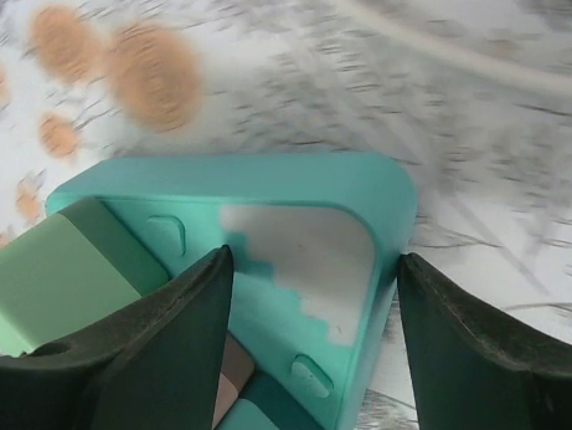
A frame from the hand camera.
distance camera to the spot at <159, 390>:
0.084 m
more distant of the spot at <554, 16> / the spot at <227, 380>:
the spot at <227, 380>
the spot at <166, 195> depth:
0.151 m
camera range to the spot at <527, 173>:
0.151 m
